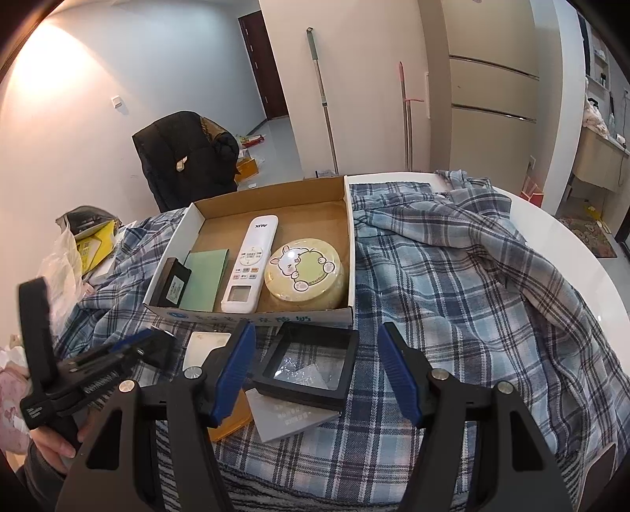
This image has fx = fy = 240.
If a depth image from this camera shows near things brighter, would the white remote at (250, 264) appear brighter than the grey card at (291, 420)?
no
Is the left half of the image free of the green card at (205, 276)?
no
